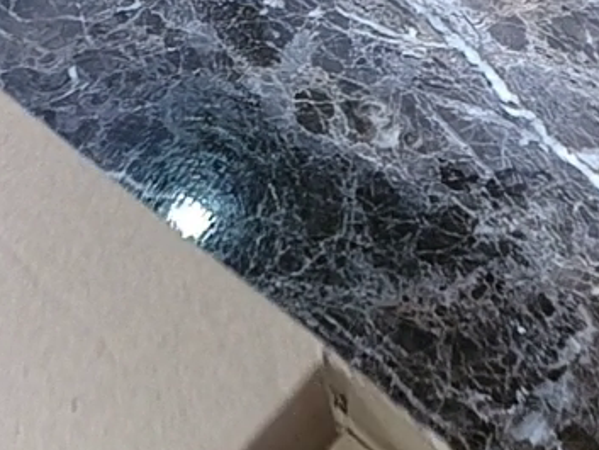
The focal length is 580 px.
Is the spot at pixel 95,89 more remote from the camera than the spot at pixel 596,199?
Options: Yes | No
Yes
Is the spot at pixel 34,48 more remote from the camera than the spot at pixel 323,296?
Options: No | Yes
Yes
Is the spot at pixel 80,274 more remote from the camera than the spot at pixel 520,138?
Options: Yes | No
No
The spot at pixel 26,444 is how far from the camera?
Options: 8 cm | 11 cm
8 cm
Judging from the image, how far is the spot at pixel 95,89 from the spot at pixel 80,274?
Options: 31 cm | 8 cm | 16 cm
16 cm
